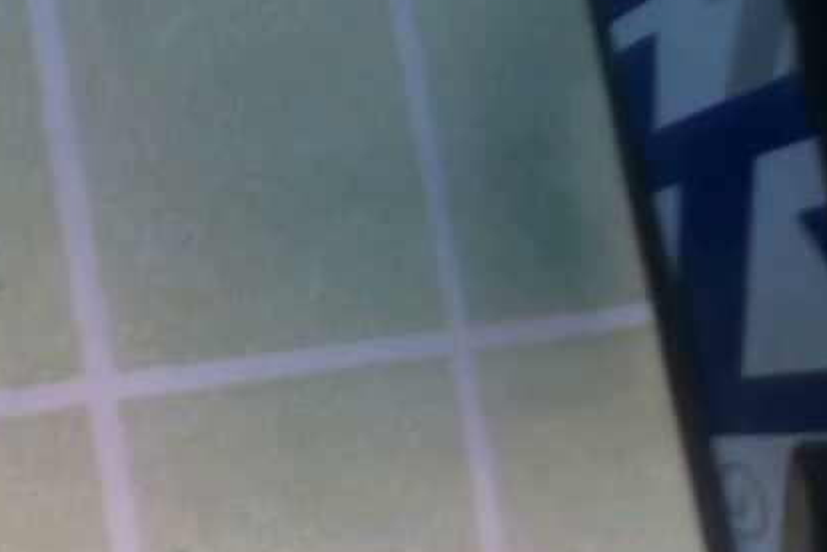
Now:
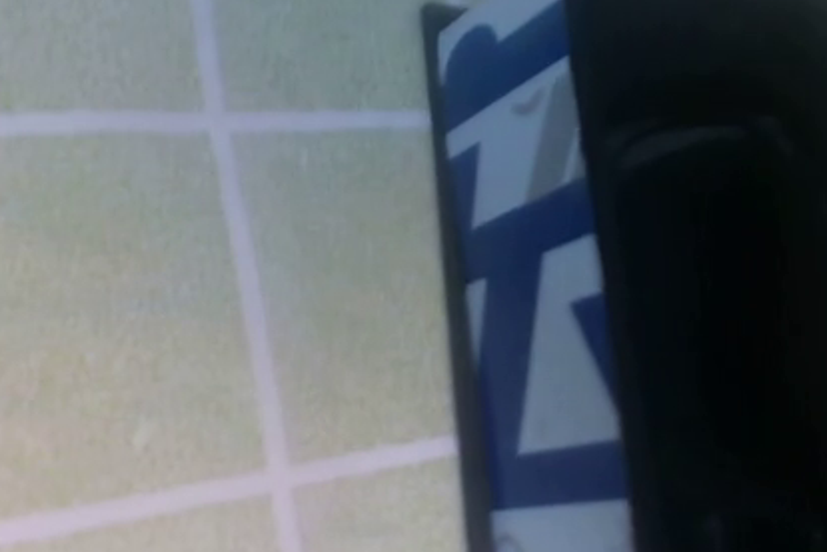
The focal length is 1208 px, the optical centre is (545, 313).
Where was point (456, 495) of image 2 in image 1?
[644, 366]
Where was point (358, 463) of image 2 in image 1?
[541, 326]
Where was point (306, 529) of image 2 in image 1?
[488, 394]
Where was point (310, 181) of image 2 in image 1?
[486, 17]
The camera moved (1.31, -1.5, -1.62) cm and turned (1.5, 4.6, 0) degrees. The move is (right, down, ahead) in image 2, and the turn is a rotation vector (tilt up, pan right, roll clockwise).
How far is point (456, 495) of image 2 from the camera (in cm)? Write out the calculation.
In image 1: (644, 366)
Lens distortion: small
Corrected for the turn = (644, 366) rotated by (-1.5, -4.6, 0) degrees = (547, 398)
Disparity in y = 398 − 495 = -97 px
Pixels from centre = 398 − 313 = 85 px
Depth = (focal length × move down − pixels from centre × move ahead) ÷ disparity = (1208 × (-1.5) − 85 × (-1.62)) ÷ (-97) = (-1812 − (-137.7)) ÷ (-97) = -1674.3 ÷ (-97) = 17.3 cm
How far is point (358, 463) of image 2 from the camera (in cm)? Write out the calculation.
In image 1: (541, 326)
Lens distortion: small
Corrected for the turn = (541, 326) rotated by (-1.5, -4.6, 0) degrees = (444, 358)
Disparity in y = 358 − 463 = -105 px
Pixels from centre = 358 − 313 = 45 px
Depth = (focal length × move down − pixels from centre × move ahead) ÷ disparity = (1208 × (-1.5) − 45 × (-1.62)) ÷ (-105) = (-1812 − (-72.9)) ÷ (-105) = -1739.1 ÷ (-105) = 16.6 cm
